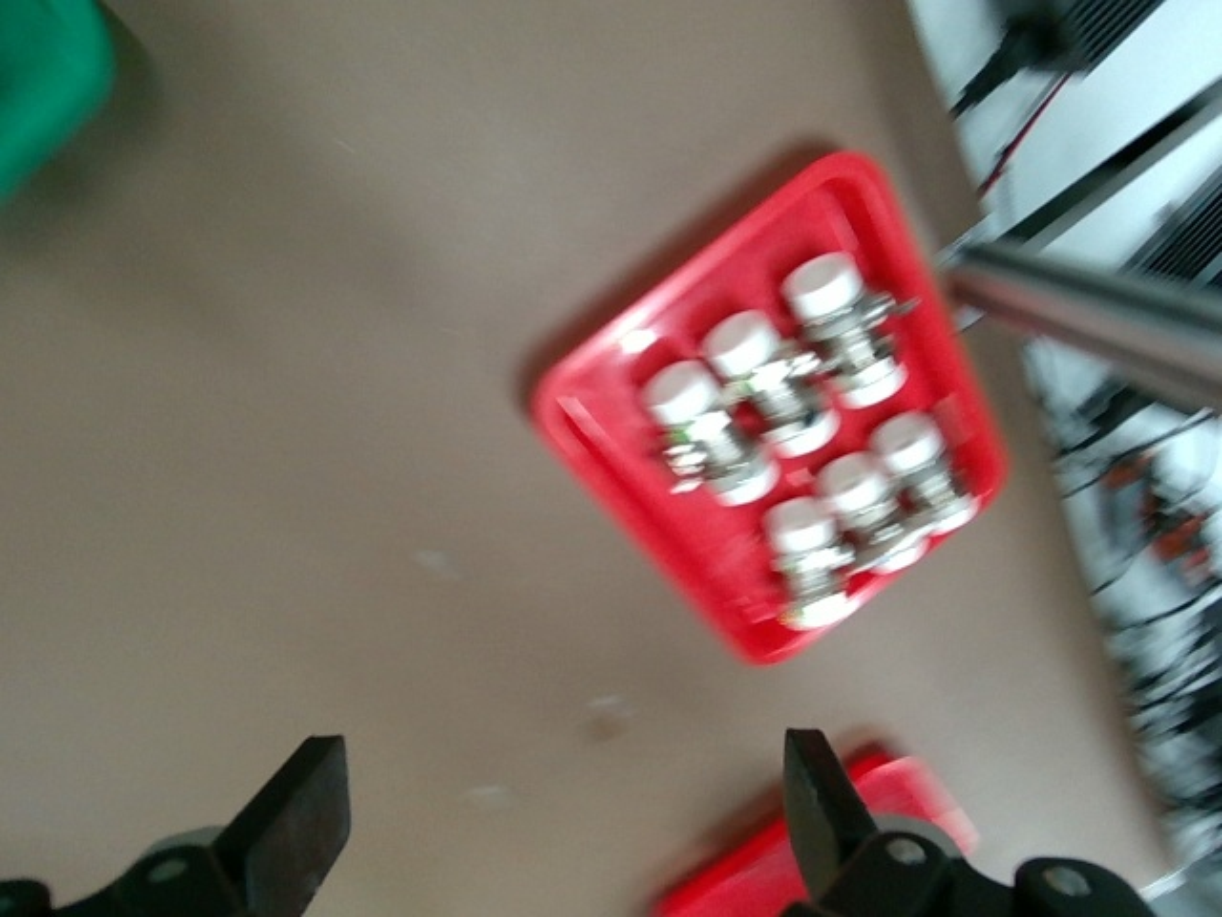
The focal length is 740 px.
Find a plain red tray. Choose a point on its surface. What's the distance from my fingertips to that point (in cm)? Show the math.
Where the fingertips would meet: at (570, 746), depth ≈ 16.4 cm
Plain red tray: at (837, 209), depth ≈ 47.1 cm
Forward = object depth - fingertip depth = 47.1 - 16.4 = 30.7 cm
Right of the fingertips ≈ 15.1 cm
Down from the fingertips ≈ -22.7 cm
Straight-line distance = √(forward² + right² + down²) = √(30.7² + 15.1² + (-22.7)²) = 41.1 cm
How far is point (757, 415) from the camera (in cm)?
50.0
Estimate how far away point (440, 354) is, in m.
0.45
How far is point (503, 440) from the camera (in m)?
0.48
